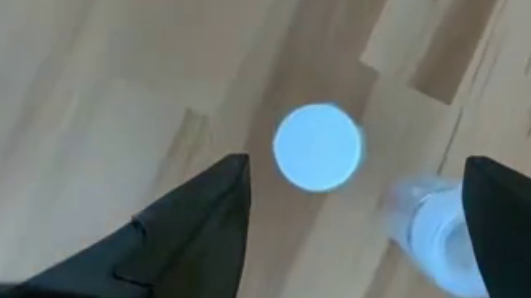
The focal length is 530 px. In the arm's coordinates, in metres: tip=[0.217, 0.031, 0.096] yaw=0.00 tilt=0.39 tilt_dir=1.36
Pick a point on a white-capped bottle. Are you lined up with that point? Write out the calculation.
White-capped bottle: pixel (318, 146)
Spot straight below the gripper: (338, 158)
Gap right in the image ≈ -0.006 m
Gap up in the image ≈ 0.004 m
Image right, in the arm's axes = (cos(yaw), sin(yaw)) = (cos(0.00), sin(0.00)) = (1.000, 0.000)
Image up, in the arm's axes = (-sin(yaw), cos(yaw)) = (0.000, 1.000)
Move = gap right × image right + gap up × image up = -0.006 × (1.000, 0.000) + 0.004 × (0.000, 1.000) = (-0.006, 0.004) m
New position = tip + move = (0.217, 0.031) + (-0.006, 0.004) = (0.211, 0.035) m
Length of the move = √((-0.006)² + 0.004²) = 0.007 m
Lined up (within 0.02 m)? 0.007 < 0.02, so yes
